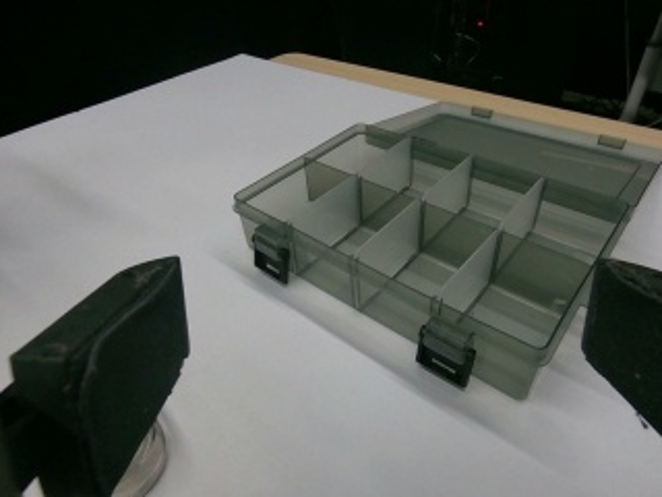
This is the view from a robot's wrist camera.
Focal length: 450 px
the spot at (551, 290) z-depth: 23.7 cm.
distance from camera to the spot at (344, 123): 44.8 cm.
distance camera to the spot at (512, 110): 46.9 cm.
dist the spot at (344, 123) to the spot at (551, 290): 27.8 cm.
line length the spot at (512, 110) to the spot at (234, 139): 28.9 cm.
